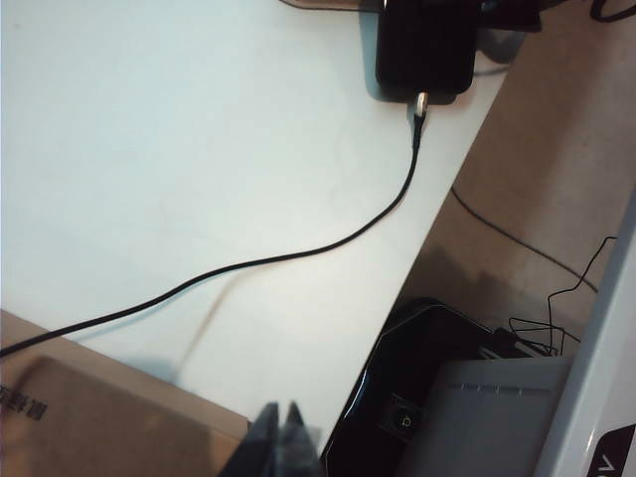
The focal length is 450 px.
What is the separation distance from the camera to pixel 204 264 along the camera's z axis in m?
0.33

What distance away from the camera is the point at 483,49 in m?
0.40

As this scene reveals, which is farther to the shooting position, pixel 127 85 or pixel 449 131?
pixel 449 131

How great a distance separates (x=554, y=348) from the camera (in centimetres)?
112.9

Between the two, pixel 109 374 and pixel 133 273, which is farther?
pixel 133 273

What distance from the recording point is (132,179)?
328mm

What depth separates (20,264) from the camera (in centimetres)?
30.4

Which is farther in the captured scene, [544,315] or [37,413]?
[544,315]

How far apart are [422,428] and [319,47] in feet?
2.44

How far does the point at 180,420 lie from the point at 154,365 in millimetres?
75

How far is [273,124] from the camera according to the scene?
0.36 meters

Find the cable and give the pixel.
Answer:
(299, 253)

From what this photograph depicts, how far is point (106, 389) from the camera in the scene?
0.24 metres

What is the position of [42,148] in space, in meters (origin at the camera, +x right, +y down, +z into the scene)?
(-0.201, -0.065, 0.321)

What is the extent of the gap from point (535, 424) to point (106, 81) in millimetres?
586

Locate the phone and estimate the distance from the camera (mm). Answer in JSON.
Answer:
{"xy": [424, 48], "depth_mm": 355}

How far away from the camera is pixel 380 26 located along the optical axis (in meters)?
0.35

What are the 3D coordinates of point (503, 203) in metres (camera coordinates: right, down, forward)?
(0.463, -0.096, 1.186)

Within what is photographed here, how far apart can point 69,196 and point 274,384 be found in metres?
0.20
